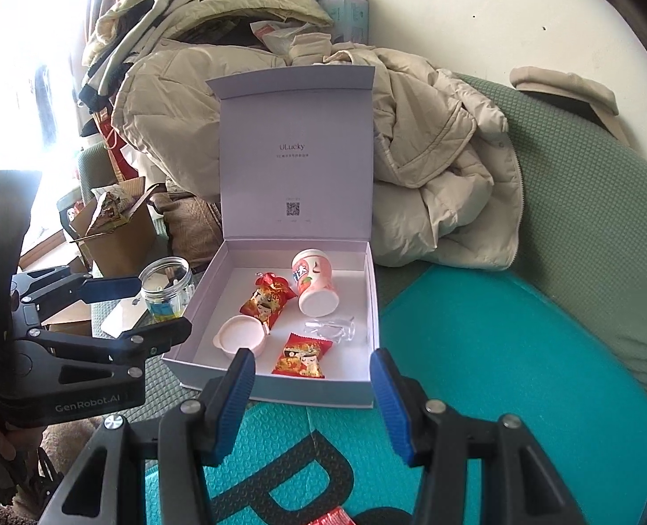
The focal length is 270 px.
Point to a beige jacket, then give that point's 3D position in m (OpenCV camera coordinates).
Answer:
(439, 170), at (0.188, -0.152, 0.397)

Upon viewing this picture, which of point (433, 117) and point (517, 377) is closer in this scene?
point (517, 377)

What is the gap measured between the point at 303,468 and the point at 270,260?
11.80 inches

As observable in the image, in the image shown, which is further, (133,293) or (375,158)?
(375,158)

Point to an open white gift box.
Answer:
(270, 389)

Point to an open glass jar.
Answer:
[167, 287]

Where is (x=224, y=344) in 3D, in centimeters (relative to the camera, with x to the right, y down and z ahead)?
(-11.6, 9.6, 29.3)

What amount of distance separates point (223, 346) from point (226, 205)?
0.209 meters

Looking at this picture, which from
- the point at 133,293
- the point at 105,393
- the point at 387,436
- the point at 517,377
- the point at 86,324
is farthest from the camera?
the point at 86,324

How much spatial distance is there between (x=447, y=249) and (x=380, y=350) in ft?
1.173

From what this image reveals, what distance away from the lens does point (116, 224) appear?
0.347 metres

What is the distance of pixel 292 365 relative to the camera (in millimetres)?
268

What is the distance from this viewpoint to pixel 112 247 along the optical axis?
0.372 meters

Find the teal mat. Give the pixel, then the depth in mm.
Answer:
[514, 374], 269 mm

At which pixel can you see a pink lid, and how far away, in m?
[240, 336], 0.303 m

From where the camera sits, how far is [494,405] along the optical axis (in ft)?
0.789

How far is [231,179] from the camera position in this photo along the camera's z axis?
1.228ft

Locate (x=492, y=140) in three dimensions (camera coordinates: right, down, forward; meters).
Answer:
(0.301, -0.220, 0.381)

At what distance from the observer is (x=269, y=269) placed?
16.76 inches

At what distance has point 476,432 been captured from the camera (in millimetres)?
63

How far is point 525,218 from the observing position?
1.315 feet

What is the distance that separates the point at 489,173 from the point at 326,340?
0.364m
